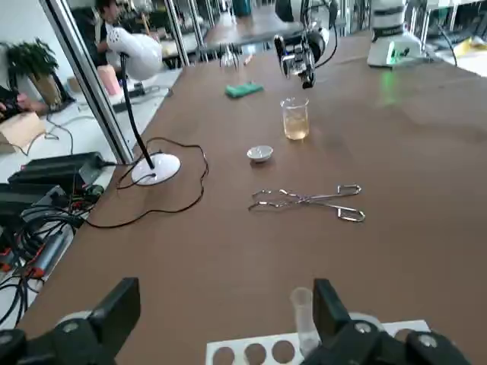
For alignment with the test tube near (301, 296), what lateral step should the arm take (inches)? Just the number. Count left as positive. -3.5
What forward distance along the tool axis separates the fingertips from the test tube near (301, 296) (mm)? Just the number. 270
